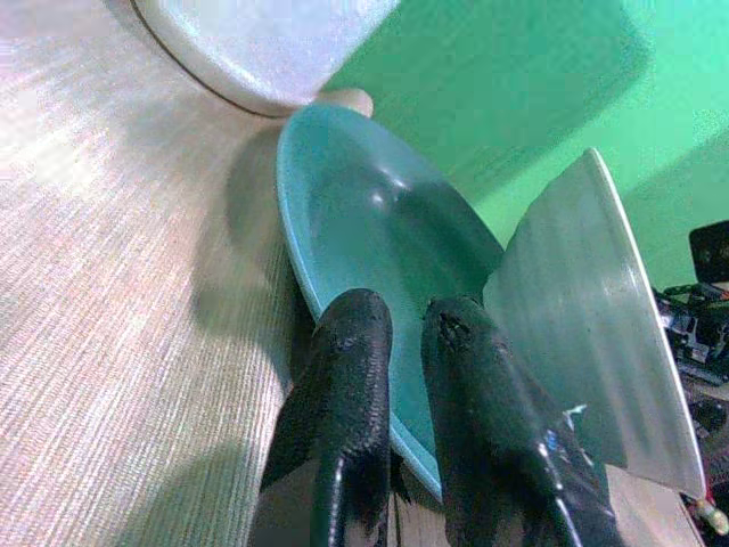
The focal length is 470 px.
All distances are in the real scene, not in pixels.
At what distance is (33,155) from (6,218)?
24 mm

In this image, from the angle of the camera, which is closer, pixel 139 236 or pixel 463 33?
pixel 139 236

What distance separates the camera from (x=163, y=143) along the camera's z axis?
0.554 ft

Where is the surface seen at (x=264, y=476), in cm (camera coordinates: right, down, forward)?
(-1.4, 2.7, 6.2)

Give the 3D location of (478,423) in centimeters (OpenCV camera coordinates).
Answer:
(1.5, 2.1, 6.3)

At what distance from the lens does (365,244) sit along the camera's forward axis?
0.767ft

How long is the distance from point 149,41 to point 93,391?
154 mm

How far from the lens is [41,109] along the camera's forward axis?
13.8 centimetres

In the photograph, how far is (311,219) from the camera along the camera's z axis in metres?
0.203

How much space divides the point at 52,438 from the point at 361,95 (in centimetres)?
27.4

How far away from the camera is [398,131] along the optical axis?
34.7 cm

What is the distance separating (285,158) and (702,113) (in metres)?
0.364

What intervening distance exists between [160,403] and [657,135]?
1.352 feet

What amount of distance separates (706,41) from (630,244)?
263mm

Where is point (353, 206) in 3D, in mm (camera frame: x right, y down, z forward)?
(-8, -34, 243)

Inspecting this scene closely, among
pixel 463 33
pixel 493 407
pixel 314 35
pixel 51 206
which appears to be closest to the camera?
pixel 493 407

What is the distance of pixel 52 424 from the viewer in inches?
3.87

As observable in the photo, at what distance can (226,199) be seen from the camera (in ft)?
0.583

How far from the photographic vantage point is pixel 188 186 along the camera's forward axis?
0.167 m

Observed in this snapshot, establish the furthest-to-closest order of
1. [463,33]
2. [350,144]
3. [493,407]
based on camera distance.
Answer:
[463,33] → [350,144] → [493,407]

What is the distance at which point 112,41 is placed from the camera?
17.6cm

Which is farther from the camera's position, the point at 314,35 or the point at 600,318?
the point at 314,35
